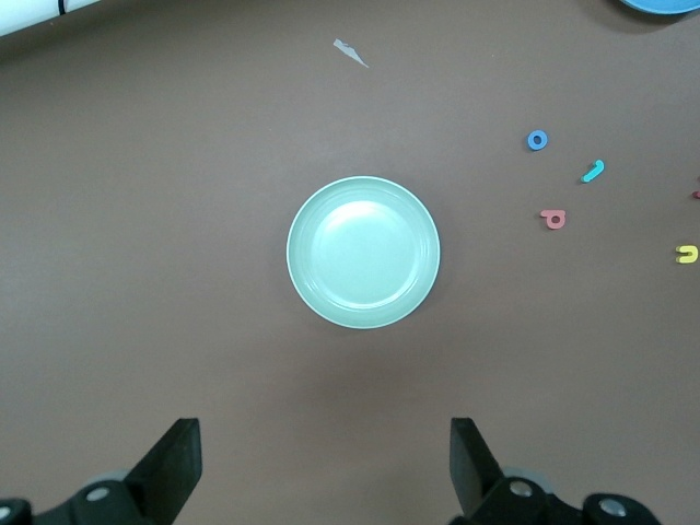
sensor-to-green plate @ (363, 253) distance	564 mm.
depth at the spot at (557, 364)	582 mm.
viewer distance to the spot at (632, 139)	552 mm.
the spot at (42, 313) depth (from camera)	587 mm.
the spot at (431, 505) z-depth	604 mm.
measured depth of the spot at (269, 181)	565 mm.
